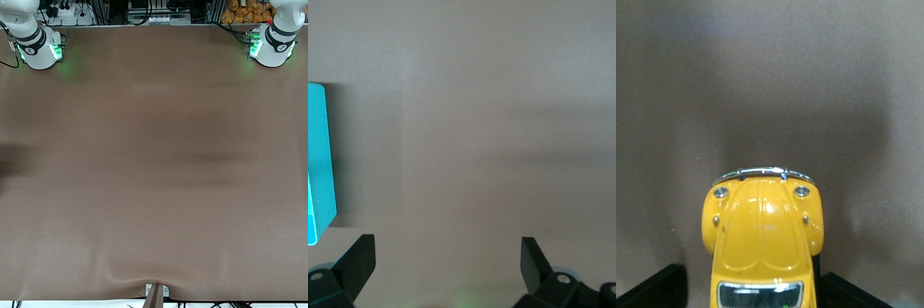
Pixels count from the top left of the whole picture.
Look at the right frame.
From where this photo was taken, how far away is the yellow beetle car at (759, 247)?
~9.9 centimetres.
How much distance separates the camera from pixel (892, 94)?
~11.6 centimetres.
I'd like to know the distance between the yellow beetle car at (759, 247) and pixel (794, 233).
~1.3 centimetres.
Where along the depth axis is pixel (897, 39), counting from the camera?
~11.4 centimetres.
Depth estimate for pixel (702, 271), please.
~13.1 centimetres.
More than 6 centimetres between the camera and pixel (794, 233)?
Yes.
